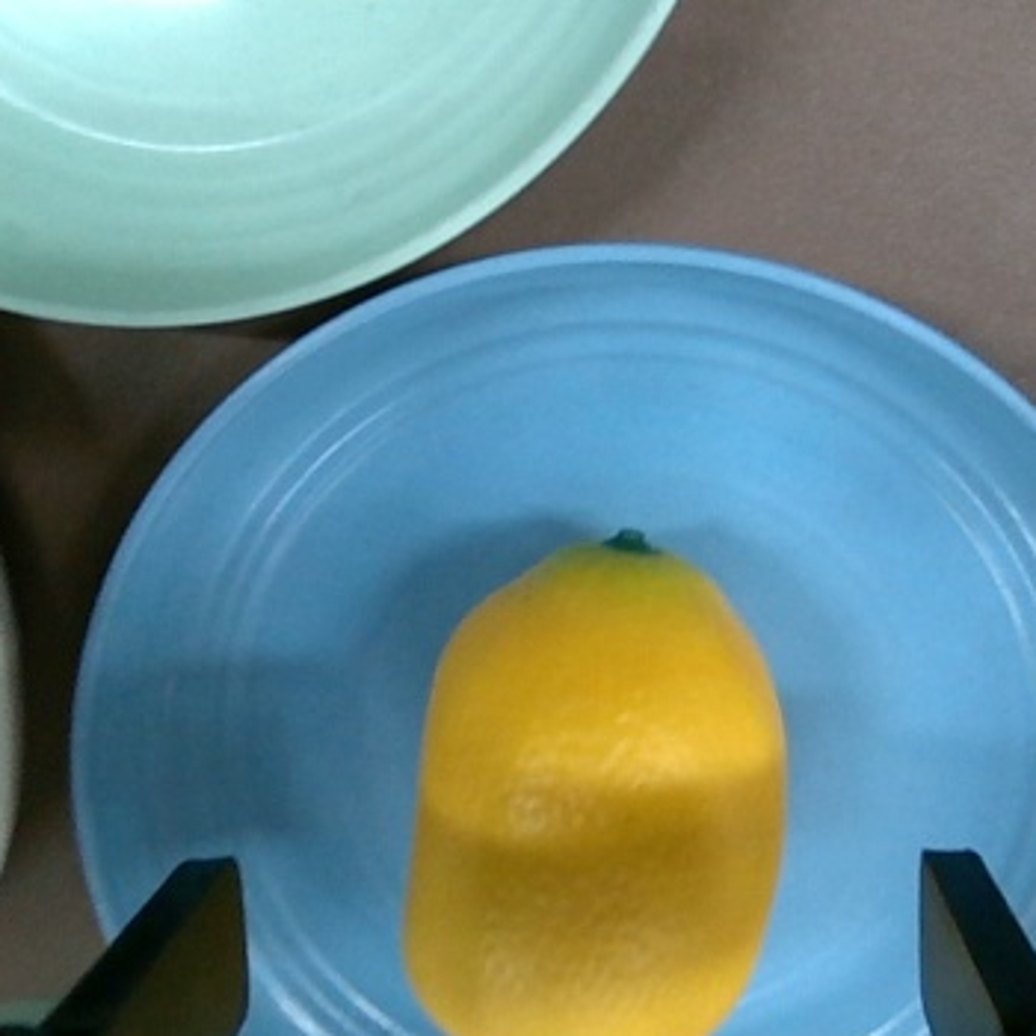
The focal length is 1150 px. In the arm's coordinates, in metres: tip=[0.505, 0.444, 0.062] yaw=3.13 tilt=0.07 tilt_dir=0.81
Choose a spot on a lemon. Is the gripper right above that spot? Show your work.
Lemon: at (602, 809)
Spot straight below the gripper: (583, 874)
Offset right in the image ≈ 0.003 m
Offset up in the image ≈ 0.010 m
Image right, in the arm's axes = (cos(yaw), sin(yaw)) = (cos(3.13), sin(3.13)) = (-1.000, 0.012)
Image up, in the arm's axes = (-sin(yaw), cos(yaw)) = (-0.012, -1.000)
Move = offset right * image right + offset up * image up = 0.003 * (-1.000, 0.012) + 0.010 * (-0.012, -1.000) = (-0.003, -0.010) m
New position = tip + move = (0.505, 0.444) + (-0.003, -0.010) = (0.502, 0.434) m
Distance to move = sqrt((-0.003)^2 + (-0.010)^2) = 0.010 m
Lined up (within 0.02 m)? 0.010 < 0.02, so yes
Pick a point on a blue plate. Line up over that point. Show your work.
Blue plate: at (936, 578)
Spot straight below the gripper: (583, 874)
Offset right in the image ≈ 0.060 m
Offset up in the image ≈ 0.029 m
Image right, in the arm's axes = (cos(yaw), sin(yaw)) = (cos(3.13), sin(3.13)) = (-1.000, 0.012)
Image up, in the arm's axes = (-sin(yaw), cos(yaw)) = (-0.012, -1.000)
Move = offset right * image right + offset up * image up = 0.060 * (-1.000, 0.012) + 0.029 * (-0.012, -1.000) = (-0.060, -0.028) m
New position = tip + move = (0.505, 0.444) + (-0.060, -0.028) = (0.445, 0.416) m
Distance to move = sqrt((-0.060)^2 + (-0.028)^2) = 0.066 m
Lined up before the move (within 0.02 m)? 0.066 >= 0.02, so no
